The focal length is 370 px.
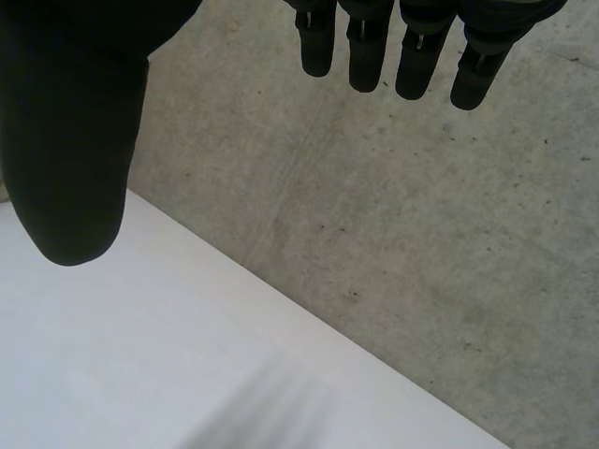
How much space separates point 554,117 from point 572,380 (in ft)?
1.319

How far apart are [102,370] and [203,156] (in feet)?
1.655

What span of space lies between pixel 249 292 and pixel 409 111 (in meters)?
0.415

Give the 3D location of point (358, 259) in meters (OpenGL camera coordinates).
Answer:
(0.113, -0.068, -0.664)

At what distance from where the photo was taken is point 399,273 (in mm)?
641

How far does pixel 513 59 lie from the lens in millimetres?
564

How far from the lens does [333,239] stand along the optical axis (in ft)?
2.226

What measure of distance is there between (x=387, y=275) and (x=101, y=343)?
454 mm

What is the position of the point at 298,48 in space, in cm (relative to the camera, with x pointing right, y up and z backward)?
(0.3, 32.2, -68.3)

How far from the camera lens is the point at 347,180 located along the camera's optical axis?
0.664 m

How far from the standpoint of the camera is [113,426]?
299 mm

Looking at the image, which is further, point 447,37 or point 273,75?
point 273,75

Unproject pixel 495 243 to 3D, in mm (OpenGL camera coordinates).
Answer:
(319, -36, -587)

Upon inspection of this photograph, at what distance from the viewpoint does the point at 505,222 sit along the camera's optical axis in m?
0.580

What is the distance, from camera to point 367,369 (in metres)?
0.598

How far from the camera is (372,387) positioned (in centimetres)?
55.2

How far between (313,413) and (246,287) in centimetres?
27.6

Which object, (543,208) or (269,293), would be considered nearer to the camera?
(543,208)

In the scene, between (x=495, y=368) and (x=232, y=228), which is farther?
(x=232, y=228)

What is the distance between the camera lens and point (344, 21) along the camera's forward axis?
25.64 inches

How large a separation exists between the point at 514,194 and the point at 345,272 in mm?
303
